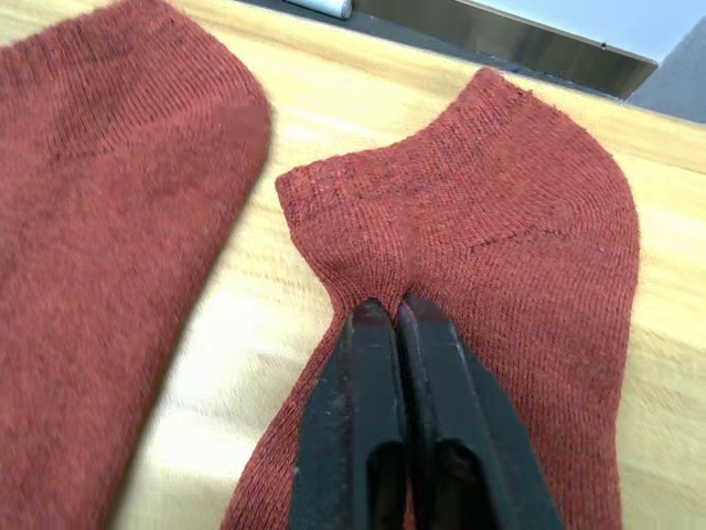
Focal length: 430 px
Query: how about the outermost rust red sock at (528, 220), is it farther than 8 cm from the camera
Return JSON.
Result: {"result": true}
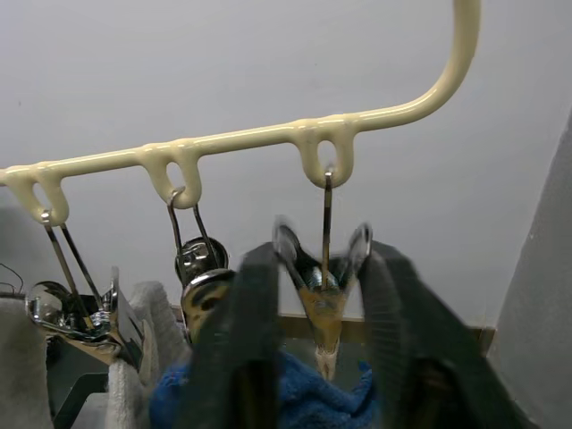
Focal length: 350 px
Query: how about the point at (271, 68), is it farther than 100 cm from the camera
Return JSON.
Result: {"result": false}
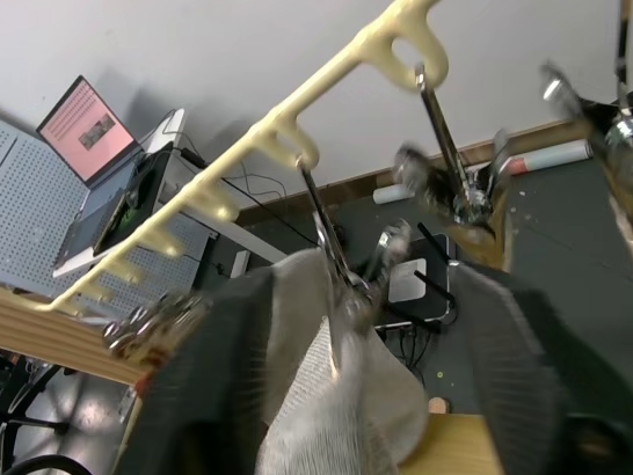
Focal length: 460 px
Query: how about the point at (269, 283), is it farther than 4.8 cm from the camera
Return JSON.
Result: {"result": true}
